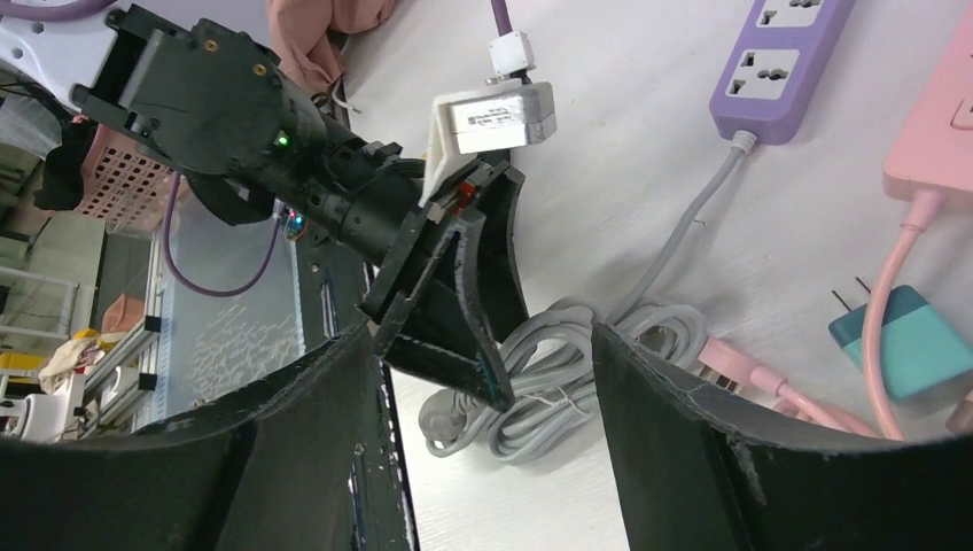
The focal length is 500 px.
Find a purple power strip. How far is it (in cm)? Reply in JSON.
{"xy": [752, 109], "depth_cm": 30.7}
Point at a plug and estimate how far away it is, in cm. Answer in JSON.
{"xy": [927, 355], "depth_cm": 22.9}
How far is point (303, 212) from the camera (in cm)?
27.3
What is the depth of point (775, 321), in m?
0.29
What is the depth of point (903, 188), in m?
0.24
